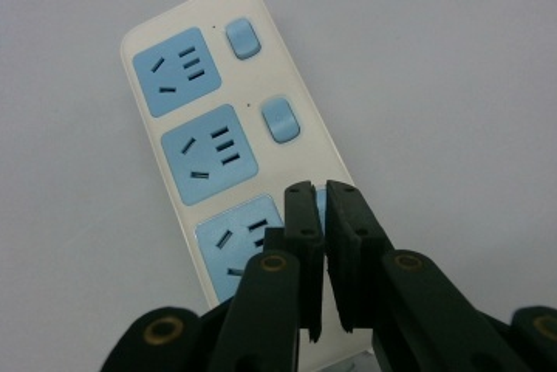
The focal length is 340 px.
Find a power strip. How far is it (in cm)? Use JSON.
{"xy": [240, 140], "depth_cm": 13.8}
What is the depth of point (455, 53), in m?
0.164
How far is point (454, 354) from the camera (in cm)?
4.8
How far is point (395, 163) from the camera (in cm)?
15.8
